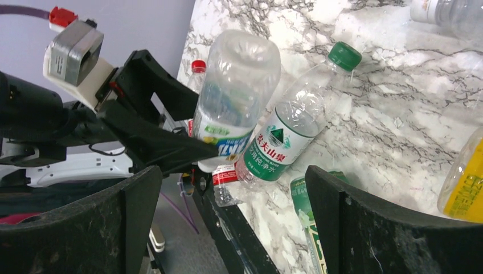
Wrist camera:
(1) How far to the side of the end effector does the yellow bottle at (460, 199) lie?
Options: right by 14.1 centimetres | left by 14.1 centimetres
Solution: right by 14.1 centimetres
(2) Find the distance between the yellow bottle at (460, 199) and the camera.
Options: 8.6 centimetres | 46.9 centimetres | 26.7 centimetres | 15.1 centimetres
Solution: 15.1 centimetres
